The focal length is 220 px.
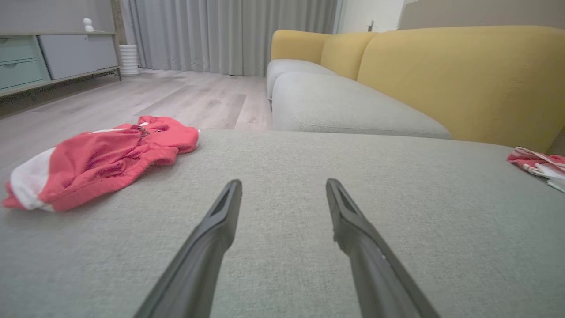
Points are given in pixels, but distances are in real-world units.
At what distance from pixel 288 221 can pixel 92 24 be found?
11.074ft

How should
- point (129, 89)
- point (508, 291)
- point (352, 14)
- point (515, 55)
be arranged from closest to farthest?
point (508, 291)
point (515, 55)
point (129, 89)
point (352, 14)

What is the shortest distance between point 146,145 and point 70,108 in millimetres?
1921

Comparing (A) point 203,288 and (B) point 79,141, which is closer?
(A) point 203,288

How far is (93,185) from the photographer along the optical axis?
220mm

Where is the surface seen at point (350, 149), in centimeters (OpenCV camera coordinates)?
(11.8, -3.5, 37.5)

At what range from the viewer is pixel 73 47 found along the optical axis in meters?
1.741

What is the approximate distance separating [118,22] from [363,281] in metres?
3.693

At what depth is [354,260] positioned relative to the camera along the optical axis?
0.254 feet

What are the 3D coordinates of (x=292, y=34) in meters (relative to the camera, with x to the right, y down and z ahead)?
(0.123, -1.583, 2.482)

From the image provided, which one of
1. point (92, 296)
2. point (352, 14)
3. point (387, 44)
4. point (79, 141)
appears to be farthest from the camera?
point (352, 14)

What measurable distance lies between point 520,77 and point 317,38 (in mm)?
2308

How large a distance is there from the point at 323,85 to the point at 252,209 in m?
0.964

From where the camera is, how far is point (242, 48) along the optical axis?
331.6 cm

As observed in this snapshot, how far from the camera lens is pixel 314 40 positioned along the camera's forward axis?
2.495m

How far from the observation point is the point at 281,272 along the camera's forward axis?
0.178 m

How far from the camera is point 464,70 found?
2.379ft

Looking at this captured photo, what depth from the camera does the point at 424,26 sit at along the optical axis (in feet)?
4.409

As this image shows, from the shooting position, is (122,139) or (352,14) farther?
(352,14)

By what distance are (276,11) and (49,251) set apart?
379.8 centimetres

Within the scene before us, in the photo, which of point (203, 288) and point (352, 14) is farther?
point (352, 14)

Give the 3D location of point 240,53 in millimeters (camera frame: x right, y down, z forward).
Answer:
(-657, -1828, 3355)

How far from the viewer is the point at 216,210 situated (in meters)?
0.085
